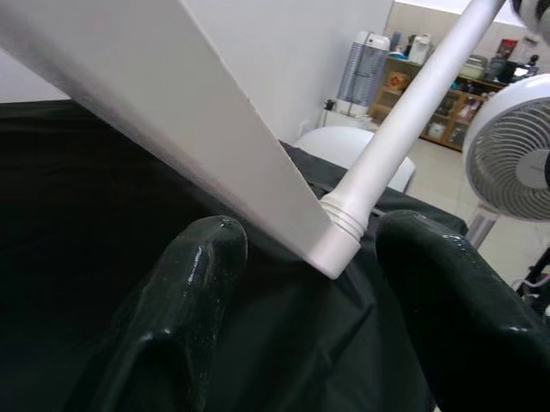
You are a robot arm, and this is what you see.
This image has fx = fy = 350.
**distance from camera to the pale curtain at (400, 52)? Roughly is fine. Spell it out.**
not visible

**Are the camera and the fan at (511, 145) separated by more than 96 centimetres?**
no

